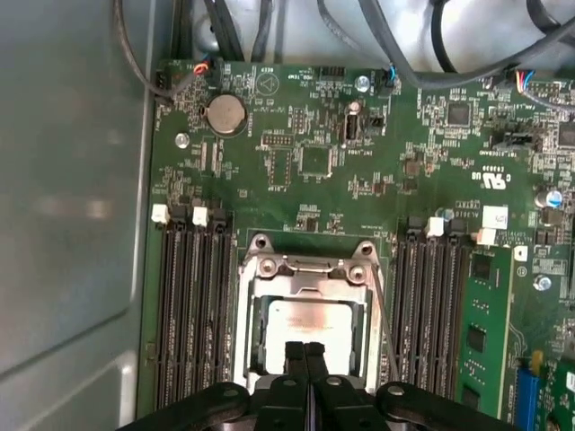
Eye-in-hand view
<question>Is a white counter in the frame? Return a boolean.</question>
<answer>false</answer>
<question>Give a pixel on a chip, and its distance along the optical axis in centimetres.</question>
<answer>[310, 323], 18.1 cm</answer>
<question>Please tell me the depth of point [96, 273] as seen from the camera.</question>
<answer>Estimated at 15.2 cm.</answer>
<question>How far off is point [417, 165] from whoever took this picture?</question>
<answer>About 18.5 cm from the camera.</answer>
